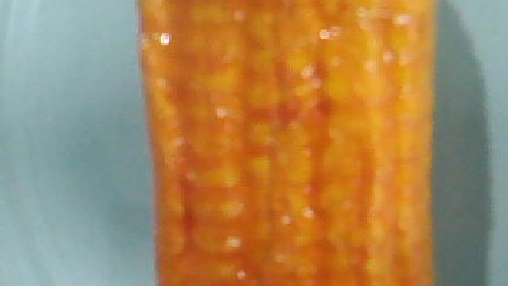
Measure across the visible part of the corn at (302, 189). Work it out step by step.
Actual size ≈ 3.7 cm
Endpoints: (157, 189), (428, 189)
Size in the image = 428 - 157 = 271 px
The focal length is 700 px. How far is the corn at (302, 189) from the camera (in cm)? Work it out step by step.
Distance from the camera = focal length · actual size / size in the image = 700 · 3.7 / 271 = 9.6 cm
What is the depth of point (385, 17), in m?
0.090
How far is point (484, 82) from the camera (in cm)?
14.6
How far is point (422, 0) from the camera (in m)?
0.093
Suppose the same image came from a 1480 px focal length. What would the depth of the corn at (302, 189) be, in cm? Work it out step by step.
Distance from the camera = focal length · actual size / size in the image = 1480 · 3.7 / 271 = 20.2 cm
